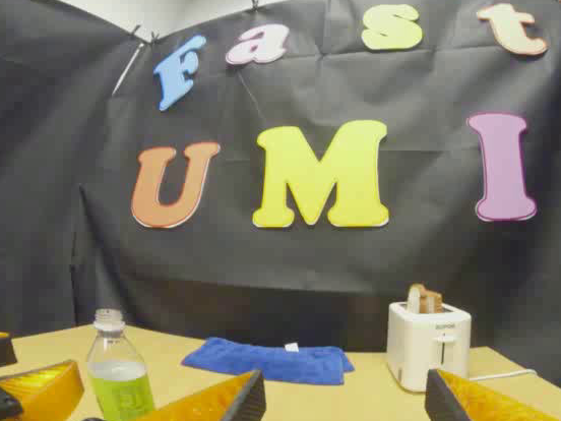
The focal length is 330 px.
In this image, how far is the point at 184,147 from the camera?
1.047 meters

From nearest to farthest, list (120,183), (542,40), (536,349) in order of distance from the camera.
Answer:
(536,349) → (542,40) → (120,183)

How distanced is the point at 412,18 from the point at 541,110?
1.909 ft

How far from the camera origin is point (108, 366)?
242 mm

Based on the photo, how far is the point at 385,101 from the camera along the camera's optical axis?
0.829m

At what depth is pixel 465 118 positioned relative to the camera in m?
0.701

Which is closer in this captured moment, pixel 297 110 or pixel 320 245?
pixel 320 245

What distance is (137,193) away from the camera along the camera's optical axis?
41.49 inches

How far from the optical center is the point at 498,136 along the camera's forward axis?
2.076 ft

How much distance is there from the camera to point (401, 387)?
48.9cm

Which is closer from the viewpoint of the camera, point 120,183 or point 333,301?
point 333,301

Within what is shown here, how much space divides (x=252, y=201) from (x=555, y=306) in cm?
86.1

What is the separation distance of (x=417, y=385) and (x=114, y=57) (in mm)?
1834

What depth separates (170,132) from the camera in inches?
43.04

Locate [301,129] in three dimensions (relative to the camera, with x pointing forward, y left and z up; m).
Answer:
(0.899, -0.052, 0.262)

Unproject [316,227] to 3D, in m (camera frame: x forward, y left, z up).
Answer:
(0.815, -0.091, -0.048)

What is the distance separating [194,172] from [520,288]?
3.274 ft

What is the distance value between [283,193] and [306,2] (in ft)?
3.081

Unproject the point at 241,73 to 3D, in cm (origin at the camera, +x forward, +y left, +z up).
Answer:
(105.1, 16.1, 54.5)

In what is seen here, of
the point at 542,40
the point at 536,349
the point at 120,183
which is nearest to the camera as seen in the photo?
the point at 536,349

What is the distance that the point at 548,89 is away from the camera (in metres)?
0.591

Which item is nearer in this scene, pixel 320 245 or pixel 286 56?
pixel 320 245

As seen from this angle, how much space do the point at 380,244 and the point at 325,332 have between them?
0.288m
